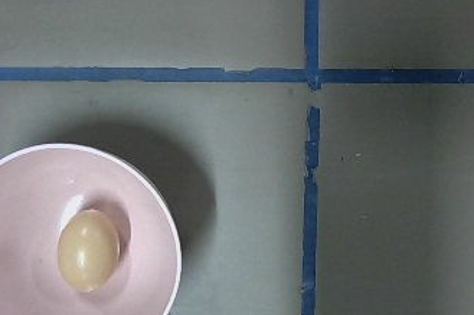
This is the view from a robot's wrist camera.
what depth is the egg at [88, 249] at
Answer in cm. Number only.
45.8
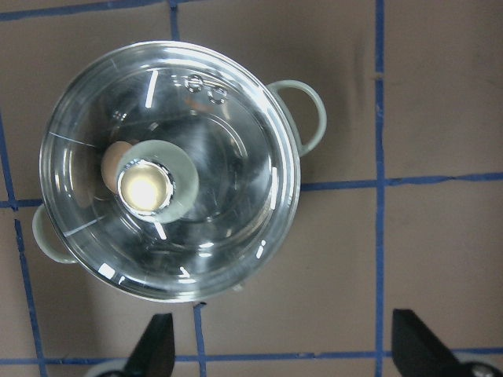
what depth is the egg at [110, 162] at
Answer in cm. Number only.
38.7
